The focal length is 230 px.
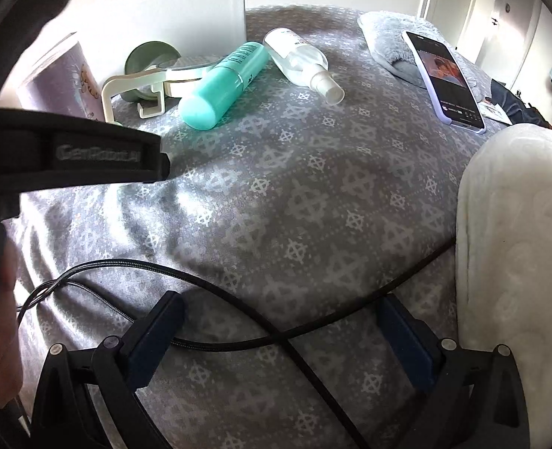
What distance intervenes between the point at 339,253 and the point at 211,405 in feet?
0.38

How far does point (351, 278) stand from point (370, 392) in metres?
0.07

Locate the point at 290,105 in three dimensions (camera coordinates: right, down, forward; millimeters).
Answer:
(13, -106, 189)

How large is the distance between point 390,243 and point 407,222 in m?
0.02

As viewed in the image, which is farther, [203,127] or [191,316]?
[203,127]

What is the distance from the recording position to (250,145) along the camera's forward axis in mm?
168

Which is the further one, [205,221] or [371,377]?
[205,221]

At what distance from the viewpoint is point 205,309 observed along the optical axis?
0.12m

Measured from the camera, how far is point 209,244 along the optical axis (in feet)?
0.45

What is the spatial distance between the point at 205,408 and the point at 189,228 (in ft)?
0.36

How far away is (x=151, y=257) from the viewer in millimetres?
134

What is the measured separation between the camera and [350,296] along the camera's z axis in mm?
124

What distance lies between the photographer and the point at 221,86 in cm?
16.5

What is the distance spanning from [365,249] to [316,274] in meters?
0.04

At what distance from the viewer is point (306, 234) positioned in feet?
0.45

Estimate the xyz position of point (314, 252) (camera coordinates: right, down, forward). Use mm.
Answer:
(22, 16, 134)

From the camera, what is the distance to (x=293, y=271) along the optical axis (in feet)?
0.42

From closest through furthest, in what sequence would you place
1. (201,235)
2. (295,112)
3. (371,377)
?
(371,377)
(201,235)
(295,112)

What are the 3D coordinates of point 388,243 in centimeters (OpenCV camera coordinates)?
(7.1, 1.2, 13.6)

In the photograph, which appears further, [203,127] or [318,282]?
[203,127]

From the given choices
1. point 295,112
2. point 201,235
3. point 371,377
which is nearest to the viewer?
point 371,377

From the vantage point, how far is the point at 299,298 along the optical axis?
123 mm

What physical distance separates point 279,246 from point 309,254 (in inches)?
0.70
